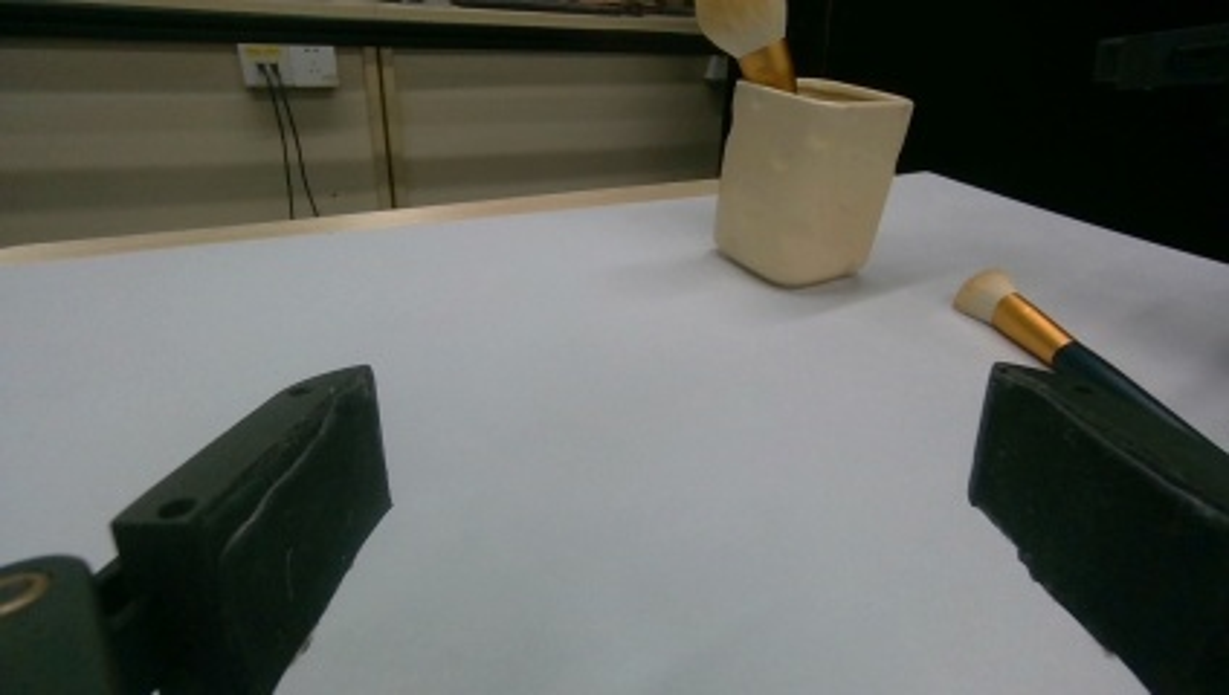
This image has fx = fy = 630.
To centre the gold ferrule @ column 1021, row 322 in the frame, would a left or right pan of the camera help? right
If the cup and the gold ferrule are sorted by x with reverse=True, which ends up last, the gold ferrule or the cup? the cup
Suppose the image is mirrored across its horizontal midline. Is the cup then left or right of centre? right
